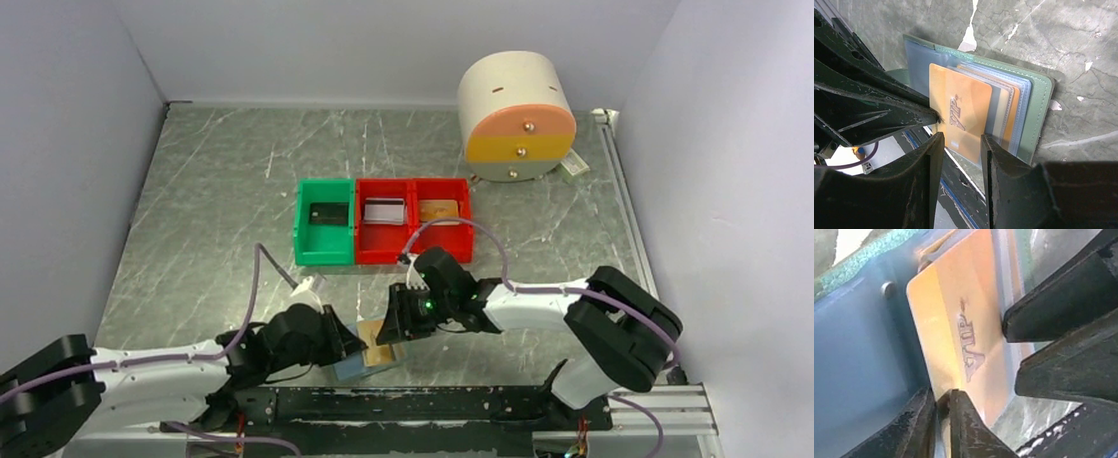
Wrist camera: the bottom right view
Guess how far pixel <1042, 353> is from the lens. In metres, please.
Around 0.149 metres.
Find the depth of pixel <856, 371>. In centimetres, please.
Around 14.6 centimetres.
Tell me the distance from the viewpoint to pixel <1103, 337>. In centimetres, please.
Around 14.0 centimetres.
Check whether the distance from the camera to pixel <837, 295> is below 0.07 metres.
No.
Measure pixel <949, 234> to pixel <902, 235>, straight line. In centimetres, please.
Around 1.8 centimetres.
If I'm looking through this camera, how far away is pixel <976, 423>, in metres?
Around 0.110 metres.
